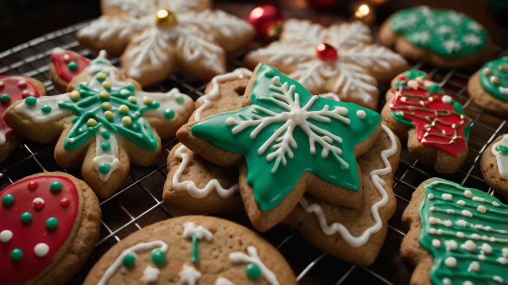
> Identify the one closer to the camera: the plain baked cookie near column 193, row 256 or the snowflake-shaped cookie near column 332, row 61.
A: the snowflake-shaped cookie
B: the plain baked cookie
B
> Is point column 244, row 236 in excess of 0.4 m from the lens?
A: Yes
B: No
B
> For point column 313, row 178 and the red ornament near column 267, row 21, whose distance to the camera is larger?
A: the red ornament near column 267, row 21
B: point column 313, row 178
A
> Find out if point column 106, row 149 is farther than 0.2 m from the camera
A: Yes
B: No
A
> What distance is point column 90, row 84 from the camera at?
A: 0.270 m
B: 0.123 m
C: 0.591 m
A
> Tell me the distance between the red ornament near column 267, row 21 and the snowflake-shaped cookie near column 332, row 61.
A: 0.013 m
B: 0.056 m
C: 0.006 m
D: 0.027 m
B
